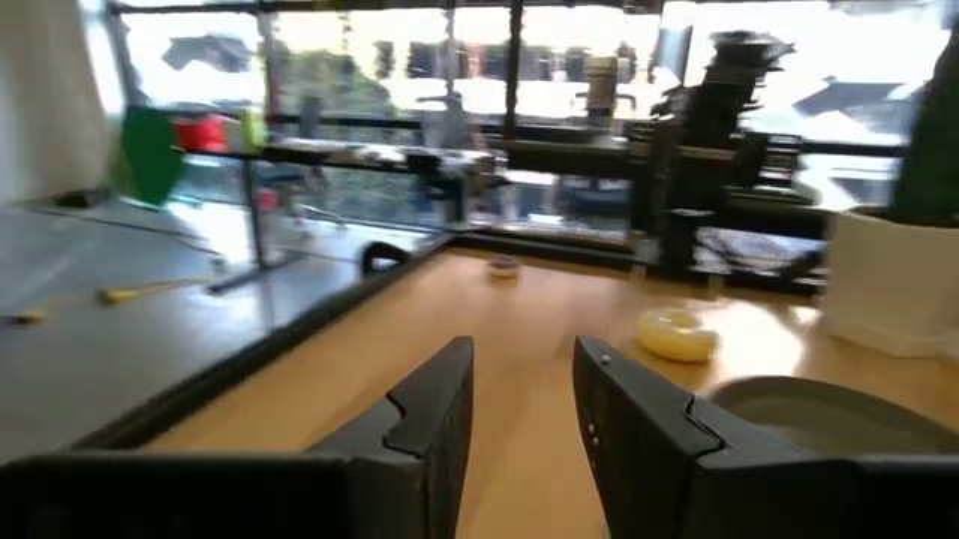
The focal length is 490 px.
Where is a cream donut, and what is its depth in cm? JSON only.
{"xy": [675, 336], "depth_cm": 47.9}
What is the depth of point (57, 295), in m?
2.607
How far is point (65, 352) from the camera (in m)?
2.098
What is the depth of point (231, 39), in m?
3.437
